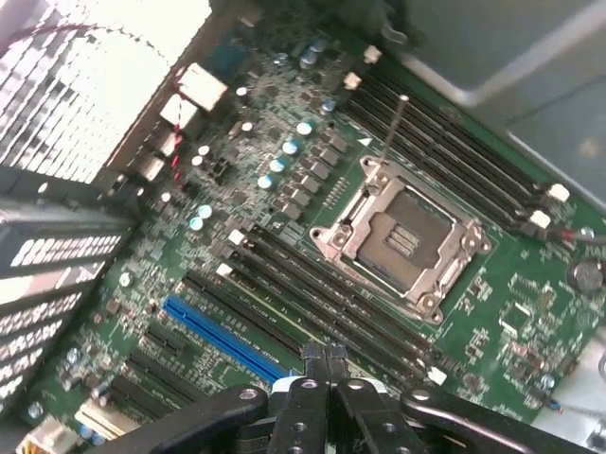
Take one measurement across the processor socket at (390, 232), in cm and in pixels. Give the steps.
Real span ≈ 8.4 cm
Opposite edges: (349, 203), (456, 279)
Apparent span = sqrt((456 - 349)^2 + (279 - 203)^2) = 131 px
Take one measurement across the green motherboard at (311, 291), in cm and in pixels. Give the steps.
Real span ≈ 29.5 cm
Opposite edges: (141, 200), (537, 413)
Apparent span = sqrt((537 - 141)^2 + (413 - 200)^2) = 450 px
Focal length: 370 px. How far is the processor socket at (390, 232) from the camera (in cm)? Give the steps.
Distance = focal length * real span / apparent span = 370 * 8.4 / 131 = 23.7 cm
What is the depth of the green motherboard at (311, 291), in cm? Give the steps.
Distance = focal length * real span / apparent span = 370 * 29.5 / 450 = 24.3 cm
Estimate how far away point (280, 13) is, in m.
0.236
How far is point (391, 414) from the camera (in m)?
0.086
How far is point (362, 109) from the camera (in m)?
0.238
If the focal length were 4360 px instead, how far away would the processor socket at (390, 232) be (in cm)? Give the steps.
Distance = focal length * real span / apparent span = 4360 * 8.4 / 131 = 279.6 cm
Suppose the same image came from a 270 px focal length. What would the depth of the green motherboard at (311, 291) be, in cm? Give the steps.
Distance = focal length * real span / apparent span = 270 * 29.5 / 450 = 17.7 cm
